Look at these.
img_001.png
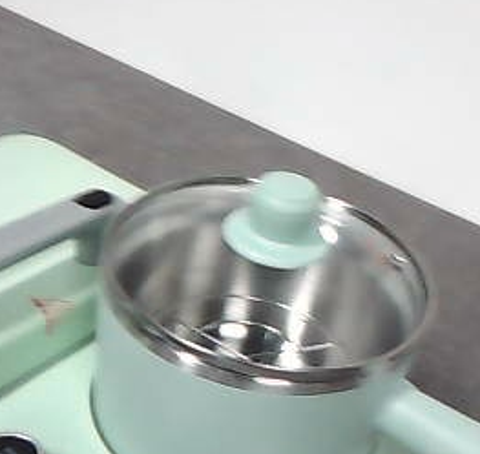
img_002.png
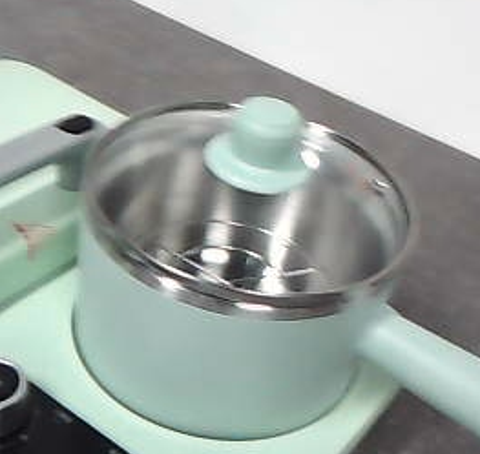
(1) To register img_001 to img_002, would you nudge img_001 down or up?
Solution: up
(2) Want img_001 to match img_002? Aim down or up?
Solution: down
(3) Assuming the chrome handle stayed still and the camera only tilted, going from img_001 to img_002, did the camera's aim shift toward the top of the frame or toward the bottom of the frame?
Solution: toward the bottom of the frame
